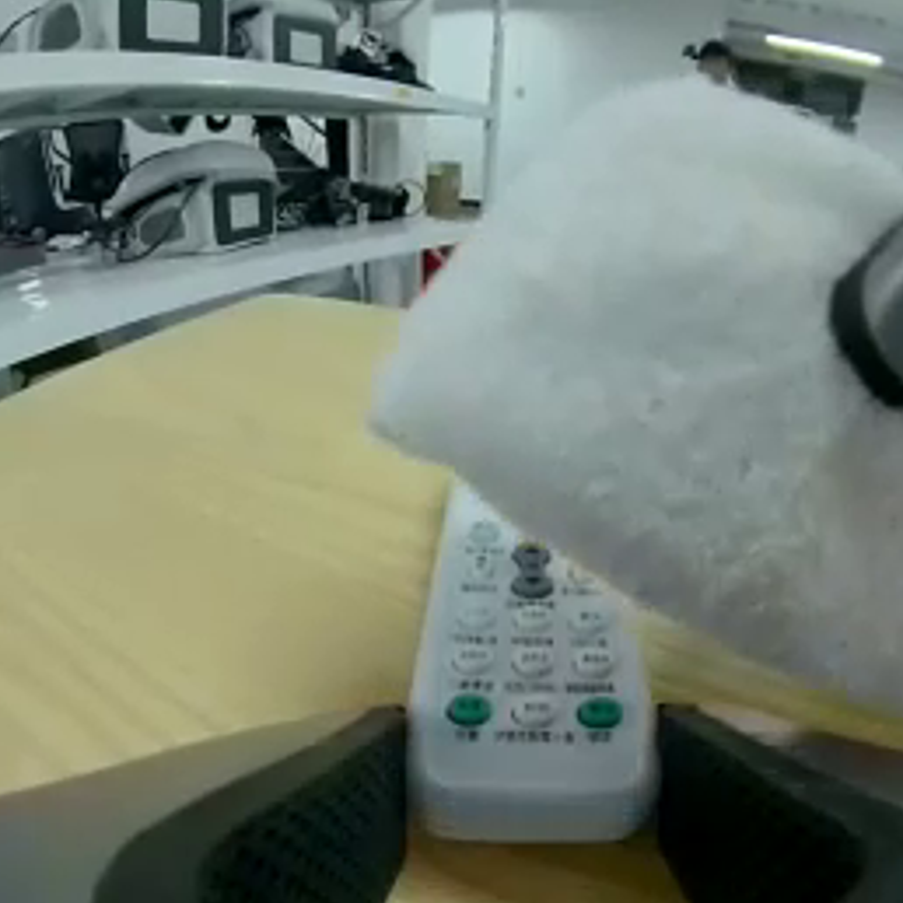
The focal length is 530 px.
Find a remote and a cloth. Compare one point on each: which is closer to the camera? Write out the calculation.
Remote: pixel (530, 698), depth ~ 9.4 cm
Cloth: pixel (624, 362), depth ~ 6.8 cm
Comparison: 6.8 < 9.4
Closer to the camera: cloth
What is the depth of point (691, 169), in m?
0.07
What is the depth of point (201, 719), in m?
0.11
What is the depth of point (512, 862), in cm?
8.3
